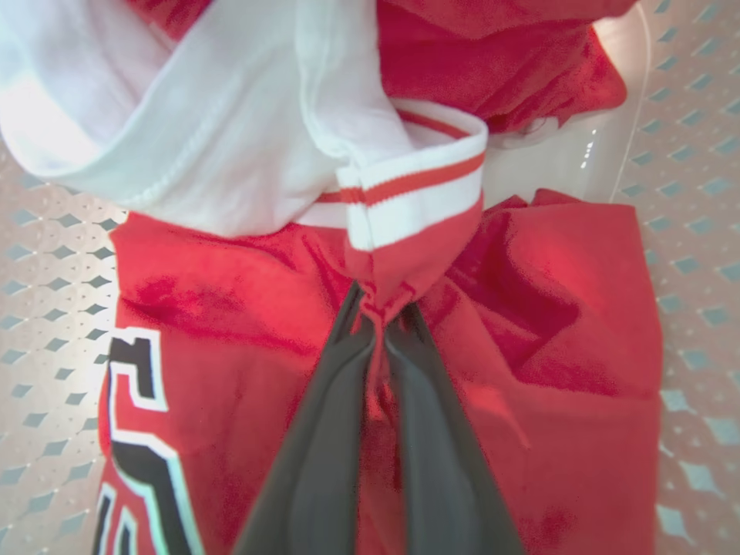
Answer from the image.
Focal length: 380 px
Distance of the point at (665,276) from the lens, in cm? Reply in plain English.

The z-distance from the camera to the point at (665,276) is 13.4 cm.

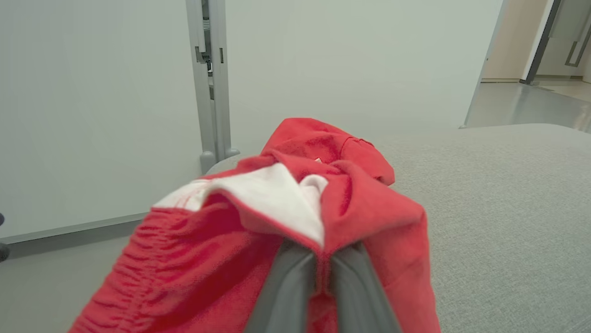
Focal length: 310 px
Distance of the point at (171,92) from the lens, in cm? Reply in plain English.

The z-distance from the camera to the point at (171,92) is 74.7 cm.

